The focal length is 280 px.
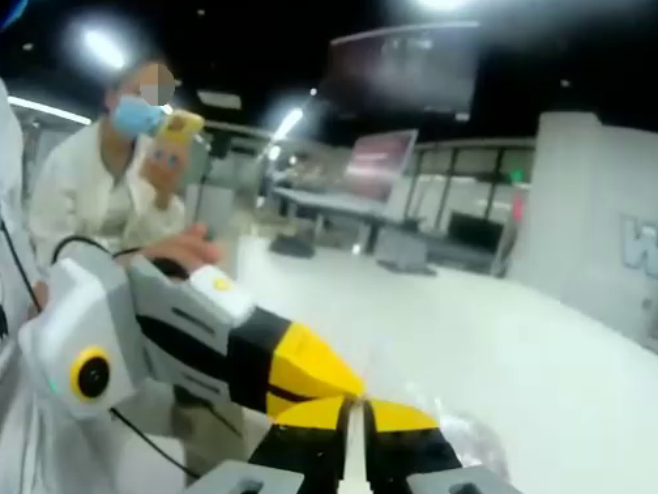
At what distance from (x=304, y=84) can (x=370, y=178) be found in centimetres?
363.6

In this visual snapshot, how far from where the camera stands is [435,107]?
637 millimetres

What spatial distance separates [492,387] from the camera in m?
0.22

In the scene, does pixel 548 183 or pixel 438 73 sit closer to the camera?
pixel 438 73

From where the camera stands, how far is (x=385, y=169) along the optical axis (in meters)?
0.77

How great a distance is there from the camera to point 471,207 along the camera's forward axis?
383.6cm

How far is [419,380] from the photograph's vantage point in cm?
22.0

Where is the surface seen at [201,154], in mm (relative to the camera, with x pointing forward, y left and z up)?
(3627, 1875, 1377)

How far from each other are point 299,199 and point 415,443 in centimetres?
65.5

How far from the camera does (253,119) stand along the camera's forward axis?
15.737 feet

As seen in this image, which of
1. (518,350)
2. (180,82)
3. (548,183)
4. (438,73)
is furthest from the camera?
(180,82)

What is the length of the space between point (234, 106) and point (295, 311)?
5.37 metres

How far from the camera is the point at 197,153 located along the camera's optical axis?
363.3 centimetres

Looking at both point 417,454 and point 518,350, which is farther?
point 518,350

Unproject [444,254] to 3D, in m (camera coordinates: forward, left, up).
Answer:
(2.364, -1.043, -0.054)

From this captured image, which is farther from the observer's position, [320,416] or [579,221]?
[579,221]

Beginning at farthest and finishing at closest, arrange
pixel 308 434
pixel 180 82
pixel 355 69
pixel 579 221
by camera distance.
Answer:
pixel 180 82, pixel 579 221, pixel 355 69, pixel 308 434

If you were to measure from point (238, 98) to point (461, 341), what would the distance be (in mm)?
5159

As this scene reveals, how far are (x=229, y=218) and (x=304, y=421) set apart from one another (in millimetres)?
3738

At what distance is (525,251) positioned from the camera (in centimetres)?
240.7

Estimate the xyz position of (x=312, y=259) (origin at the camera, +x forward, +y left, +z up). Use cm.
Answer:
(59.5, 3.5, -2.6)

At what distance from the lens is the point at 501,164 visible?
3394mm

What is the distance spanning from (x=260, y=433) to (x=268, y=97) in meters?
4.92
